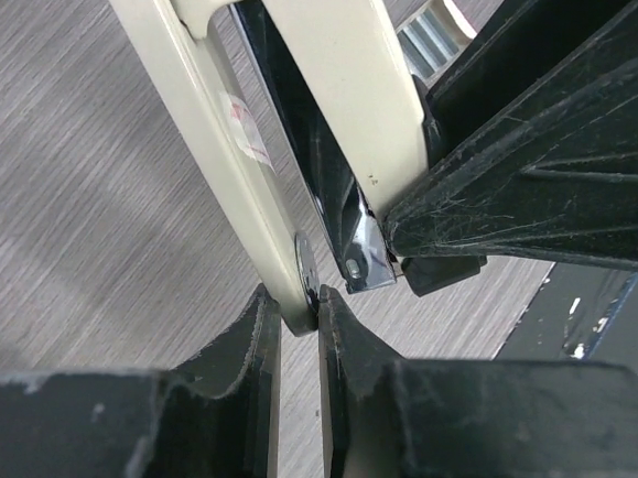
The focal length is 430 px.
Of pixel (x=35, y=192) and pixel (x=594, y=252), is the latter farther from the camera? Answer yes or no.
no
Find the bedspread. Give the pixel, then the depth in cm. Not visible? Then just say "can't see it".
can't see it
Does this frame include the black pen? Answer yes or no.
no
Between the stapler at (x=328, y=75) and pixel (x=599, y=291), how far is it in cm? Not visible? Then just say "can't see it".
32.0
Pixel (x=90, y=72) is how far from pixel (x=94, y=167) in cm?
5.5
